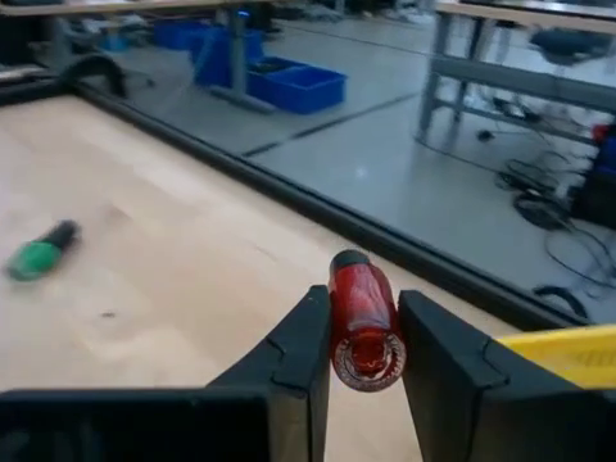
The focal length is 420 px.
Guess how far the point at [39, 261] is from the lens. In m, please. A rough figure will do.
0.3 meters.
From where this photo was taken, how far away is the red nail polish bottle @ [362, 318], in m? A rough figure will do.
0.1 meters.
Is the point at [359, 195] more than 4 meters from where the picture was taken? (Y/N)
N.
